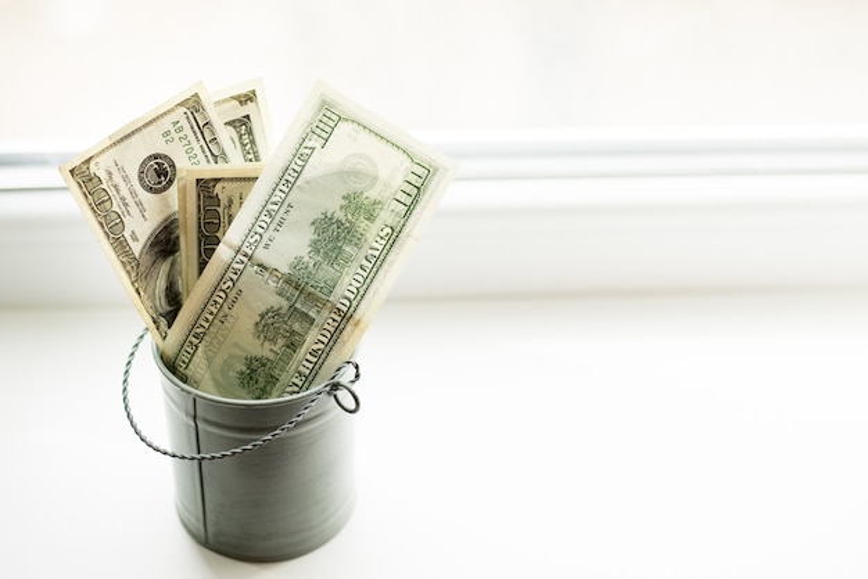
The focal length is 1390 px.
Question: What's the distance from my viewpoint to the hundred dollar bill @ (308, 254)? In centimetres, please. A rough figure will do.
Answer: 59 centimetres.

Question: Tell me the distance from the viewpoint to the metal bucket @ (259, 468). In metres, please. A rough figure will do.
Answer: 0.57 metres.

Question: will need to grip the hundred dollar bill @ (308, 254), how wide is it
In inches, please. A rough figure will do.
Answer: 3 inches.

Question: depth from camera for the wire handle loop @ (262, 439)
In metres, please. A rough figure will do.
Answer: 0.55 metres.

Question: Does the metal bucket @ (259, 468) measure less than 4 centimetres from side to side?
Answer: No.

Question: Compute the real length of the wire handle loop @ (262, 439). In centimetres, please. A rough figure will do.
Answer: 9 centimetres.

